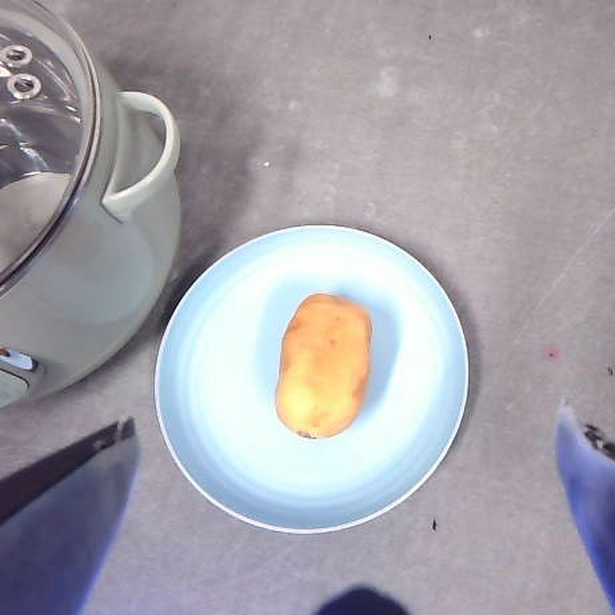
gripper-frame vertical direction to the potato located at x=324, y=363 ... down
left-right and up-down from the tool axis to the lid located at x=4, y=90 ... left 23 cm / up 7 cm
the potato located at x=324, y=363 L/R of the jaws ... left
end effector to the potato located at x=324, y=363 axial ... 20 cm
